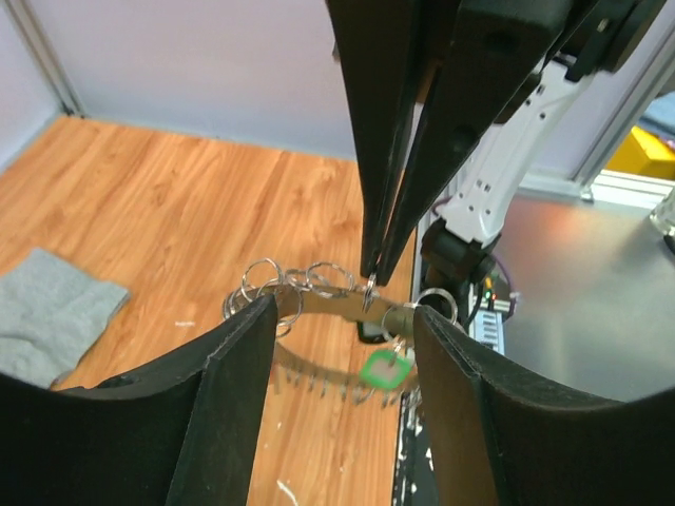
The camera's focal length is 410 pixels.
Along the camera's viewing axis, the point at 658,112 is one hundred eight centimetres out.
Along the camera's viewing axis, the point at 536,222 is seventy centimetres out.
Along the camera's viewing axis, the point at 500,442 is six centimetres out.
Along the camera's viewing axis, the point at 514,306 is sixty centimetres out.
